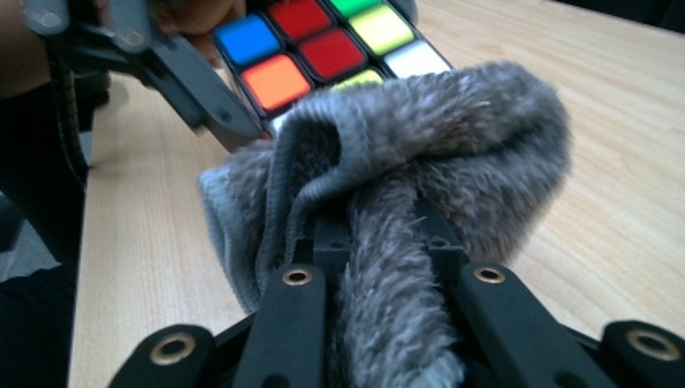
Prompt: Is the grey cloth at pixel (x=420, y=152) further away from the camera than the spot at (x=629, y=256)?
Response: no

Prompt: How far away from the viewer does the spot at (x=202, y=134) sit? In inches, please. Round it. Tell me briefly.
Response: From the lens, the spot at (x=202, y=134) is about 12in away.

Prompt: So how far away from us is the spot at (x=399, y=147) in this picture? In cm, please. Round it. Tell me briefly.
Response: The spot at (x=399, y=147) appears at a camera distance of 9cm.

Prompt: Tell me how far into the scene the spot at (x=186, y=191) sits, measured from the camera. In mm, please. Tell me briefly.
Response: The distance from the camera to the spot at (x=186, y=191) is 256mm.

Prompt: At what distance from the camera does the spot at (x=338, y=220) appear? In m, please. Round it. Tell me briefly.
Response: The spot at (x=338, y=220) lies at roughly 0.09m from the camera.

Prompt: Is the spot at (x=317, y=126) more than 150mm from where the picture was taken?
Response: no

